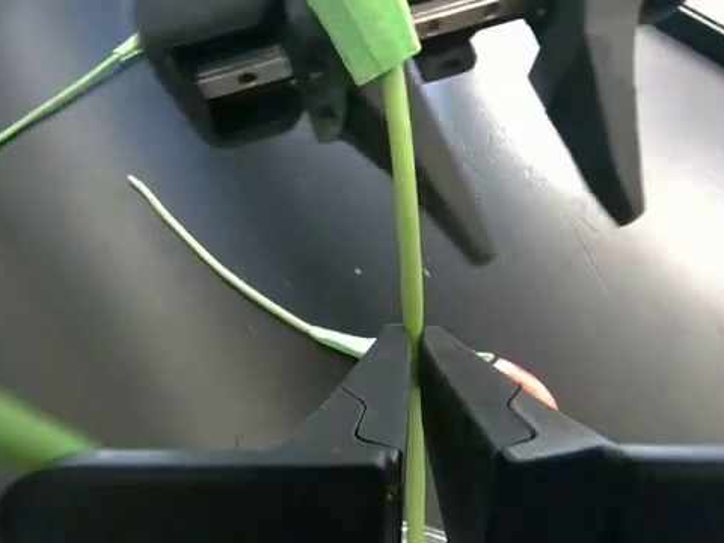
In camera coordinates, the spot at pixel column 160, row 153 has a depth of 37.1 centimeters.
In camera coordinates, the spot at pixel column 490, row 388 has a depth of 7.4 centimeters.
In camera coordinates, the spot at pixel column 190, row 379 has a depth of 27.8 centimeters.
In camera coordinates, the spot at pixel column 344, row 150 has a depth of 37.9 centimeters.
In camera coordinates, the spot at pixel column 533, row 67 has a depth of 17.0 centimeters.
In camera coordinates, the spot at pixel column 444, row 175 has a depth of 12.9 centimeters.
